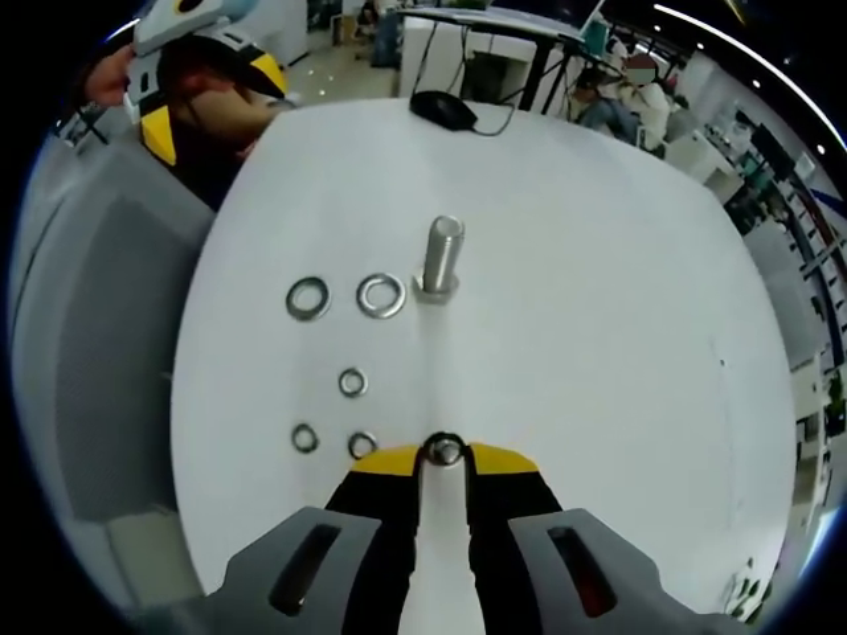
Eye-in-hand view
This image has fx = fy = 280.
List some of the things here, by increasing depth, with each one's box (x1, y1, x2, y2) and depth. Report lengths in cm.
metal washer: [291, 422, 319, 454]; 15.7 cm
silver metal bolt: [414, 216, 465, 304]; 18.5 cm
metal washer: [286, 276, 331, 321]; 18.8 cm
metal washer: [356, 274, 406, 319]; 19.5 cm
black computer mouse: [409, 90, 478, 131]; 29.7 cm

